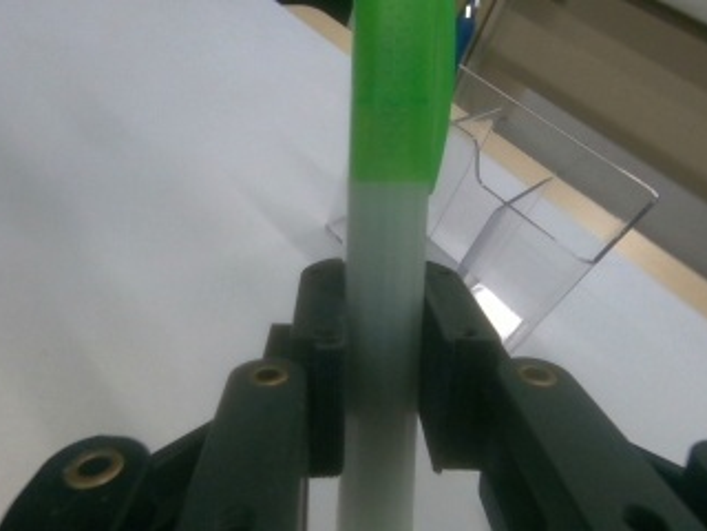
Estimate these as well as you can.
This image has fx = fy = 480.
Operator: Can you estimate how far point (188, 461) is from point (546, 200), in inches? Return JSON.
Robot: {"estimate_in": 8.8}
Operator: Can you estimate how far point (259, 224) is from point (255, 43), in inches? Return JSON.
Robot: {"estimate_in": 9.7}
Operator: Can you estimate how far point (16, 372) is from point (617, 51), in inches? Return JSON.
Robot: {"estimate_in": 66.1}
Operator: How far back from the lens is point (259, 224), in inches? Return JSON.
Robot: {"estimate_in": 10.9}
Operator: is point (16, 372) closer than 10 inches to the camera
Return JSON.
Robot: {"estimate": true}
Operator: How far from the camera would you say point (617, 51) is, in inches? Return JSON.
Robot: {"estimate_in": 56.3}
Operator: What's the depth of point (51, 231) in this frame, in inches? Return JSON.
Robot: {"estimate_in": 9.0}
